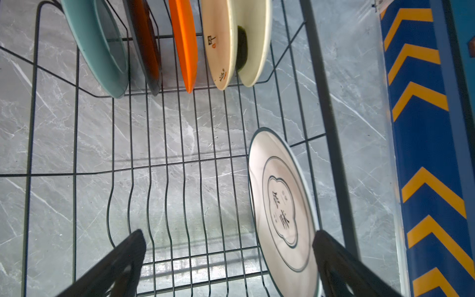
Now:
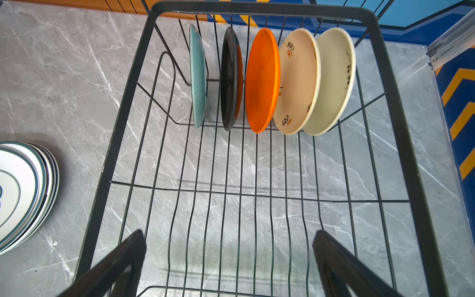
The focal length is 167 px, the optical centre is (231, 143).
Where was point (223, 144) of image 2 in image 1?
[155, 107]
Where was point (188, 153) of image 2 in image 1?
[116, 121]
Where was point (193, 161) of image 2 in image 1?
[123, 129]
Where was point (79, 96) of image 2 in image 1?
out of view
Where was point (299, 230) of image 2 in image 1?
[238, 185]
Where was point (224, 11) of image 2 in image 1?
out of view
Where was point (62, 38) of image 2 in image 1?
out of view
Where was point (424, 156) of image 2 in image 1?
[358, 101]
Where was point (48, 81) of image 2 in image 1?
out of view
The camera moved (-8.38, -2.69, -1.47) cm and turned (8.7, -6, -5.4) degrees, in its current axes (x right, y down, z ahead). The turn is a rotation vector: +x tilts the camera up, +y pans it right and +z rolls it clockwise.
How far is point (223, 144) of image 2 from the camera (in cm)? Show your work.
In image 1: (155, 107)
Lens distortion: small
Corrected for the turn = (155, 107) rotated by (-8.7, 6, 5.4) degrees = (179, 128)
Shift in x = 179 - 223 = -44 px
Pixels from centre = 179 - 231 = -52 px
Depth = (focal length · move right - pixels from centre · move ahead) / shift = (167 · (-8.38) - (-52) · (-1.47)) / (-44) = (-1399.46 - 76.44) / (-44) = -1475.9 / (-44) = 33.5 cm
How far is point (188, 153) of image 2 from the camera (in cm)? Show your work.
In image 1: (116, 121)
Lens distortion: small
Corrected for the turn = (116, 121) rotated by (-8.7, 6, 5.4) degrees = (143, 138)
Shift in x = 143 - 188 = -45 px
Pixels from centre = 143 - 231 = -88 px
Depth = (focal length · move right - pixels from centre · move ahead) / shift = (167 · (-8.38) - (-88) · (-1.47)) / (-45) = (-1399.46 - 129.36) / (-45) = -1528.82 / (-45) = 34.0 cm
